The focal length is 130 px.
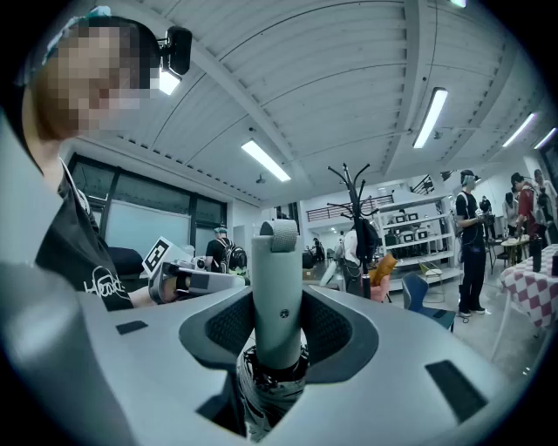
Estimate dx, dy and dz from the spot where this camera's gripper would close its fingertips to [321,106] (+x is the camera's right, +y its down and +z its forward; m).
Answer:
(0.564, -1.545, 1.227)

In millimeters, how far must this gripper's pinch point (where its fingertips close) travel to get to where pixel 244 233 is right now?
3055

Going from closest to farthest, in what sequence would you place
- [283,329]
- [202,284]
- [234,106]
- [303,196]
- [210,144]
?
[283,329]
[202,284]
[234,106]
[210,144]
[303,196]

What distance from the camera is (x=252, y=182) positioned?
3.218 metres

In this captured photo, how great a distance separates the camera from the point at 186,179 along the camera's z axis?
230.7 cm

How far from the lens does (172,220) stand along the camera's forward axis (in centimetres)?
225.1

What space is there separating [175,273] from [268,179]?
320.6cm

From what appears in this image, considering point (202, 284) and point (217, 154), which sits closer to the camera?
point (202, 284)

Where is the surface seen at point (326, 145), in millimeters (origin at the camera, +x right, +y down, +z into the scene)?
(861, -1358, 2079)

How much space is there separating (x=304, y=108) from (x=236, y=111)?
0.872 meters

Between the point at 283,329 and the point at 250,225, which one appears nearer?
the point at 283,329

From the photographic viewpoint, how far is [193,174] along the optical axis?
7.925 feet

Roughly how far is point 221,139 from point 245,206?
2.237 m

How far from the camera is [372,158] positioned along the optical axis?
7.635ft

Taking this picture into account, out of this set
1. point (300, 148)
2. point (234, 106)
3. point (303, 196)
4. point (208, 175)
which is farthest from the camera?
point (303, 196)

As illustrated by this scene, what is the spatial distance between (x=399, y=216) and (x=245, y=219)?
3.837 meters

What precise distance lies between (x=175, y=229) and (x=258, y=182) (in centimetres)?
194.9

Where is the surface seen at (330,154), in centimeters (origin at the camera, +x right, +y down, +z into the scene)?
(100.9, -131.5, 230.5)

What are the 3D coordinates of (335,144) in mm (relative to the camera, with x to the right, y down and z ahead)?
(1006, -1375, 2019)

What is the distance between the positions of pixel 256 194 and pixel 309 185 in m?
1.627

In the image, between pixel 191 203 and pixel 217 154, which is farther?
pixel 191 203

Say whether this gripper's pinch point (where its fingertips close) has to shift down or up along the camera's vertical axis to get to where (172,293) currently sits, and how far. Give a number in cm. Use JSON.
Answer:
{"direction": "down", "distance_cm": 5.5}

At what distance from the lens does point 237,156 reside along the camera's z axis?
2210mm

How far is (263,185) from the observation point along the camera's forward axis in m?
3.474

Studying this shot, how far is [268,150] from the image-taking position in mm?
2135

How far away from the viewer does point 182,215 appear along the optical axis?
2.468 m

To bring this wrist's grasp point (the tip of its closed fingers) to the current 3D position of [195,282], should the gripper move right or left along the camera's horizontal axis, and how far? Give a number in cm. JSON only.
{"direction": "left", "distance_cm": 9.7}
